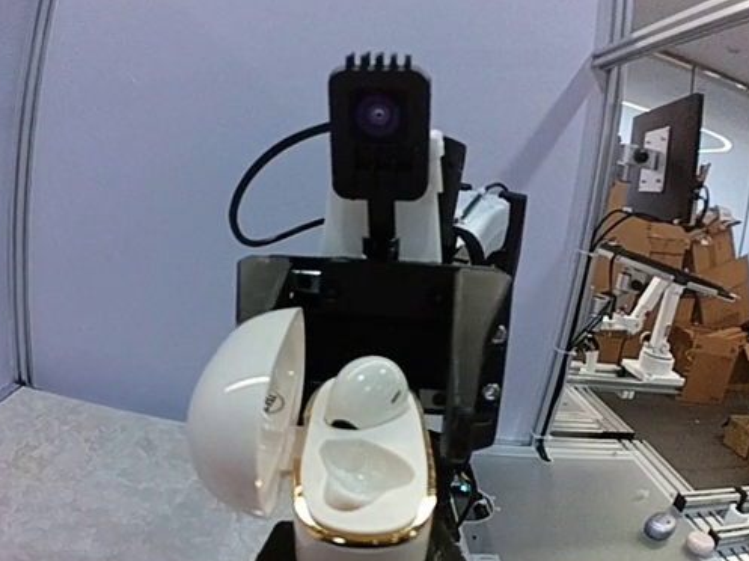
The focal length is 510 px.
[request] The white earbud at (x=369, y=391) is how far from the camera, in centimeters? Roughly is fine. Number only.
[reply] 9
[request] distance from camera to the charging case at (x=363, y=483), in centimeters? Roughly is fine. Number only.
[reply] 7
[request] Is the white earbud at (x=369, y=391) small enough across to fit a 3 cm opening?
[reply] Yes
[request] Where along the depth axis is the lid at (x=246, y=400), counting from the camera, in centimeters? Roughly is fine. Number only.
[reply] 8
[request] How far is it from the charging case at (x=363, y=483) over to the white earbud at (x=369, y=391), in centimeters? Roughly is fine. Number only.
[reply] 2
